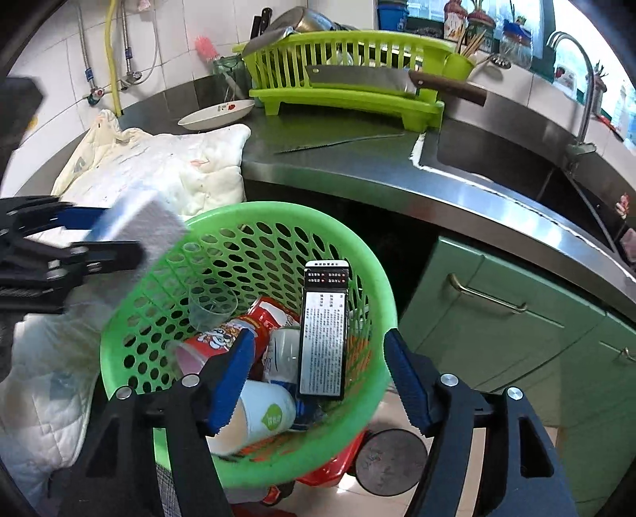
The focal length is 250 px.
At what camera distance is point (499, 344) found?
12.47 inches

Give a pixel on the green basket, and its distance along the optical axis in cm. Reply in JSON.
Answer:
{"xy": [382, 302], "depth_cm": 17.9}

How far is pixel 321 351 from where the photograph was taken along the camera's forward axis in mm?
214

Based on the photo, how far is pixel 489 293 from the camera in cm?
26.2

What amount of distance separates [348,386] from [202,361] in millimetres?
136

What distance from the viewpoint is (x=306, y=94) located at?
36.5cm

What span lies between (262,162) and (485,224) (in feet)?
0.887

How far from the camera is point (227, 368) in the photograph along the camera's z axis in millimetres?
83

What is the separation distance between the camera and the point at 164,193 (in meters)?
0.253

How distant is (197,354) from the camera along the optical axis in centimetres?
20.3

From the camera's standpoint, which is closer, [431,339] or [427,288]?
[427,288]

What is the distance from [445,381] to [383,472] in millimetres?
651

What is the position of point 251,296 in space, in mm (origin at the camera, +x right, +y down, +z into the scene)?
(-99, 39, 355)

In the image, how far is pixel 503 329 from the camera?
11.51 inches

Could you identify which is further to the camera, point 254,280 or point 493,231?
point 254,280

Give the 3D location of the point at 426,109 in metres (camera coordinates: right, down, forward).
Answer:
(0.175, -0.257, 0.301)

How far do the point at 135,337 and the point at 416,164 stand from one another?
1.238 feet

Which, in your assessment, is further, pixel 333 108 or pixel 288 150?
pixel 333 108
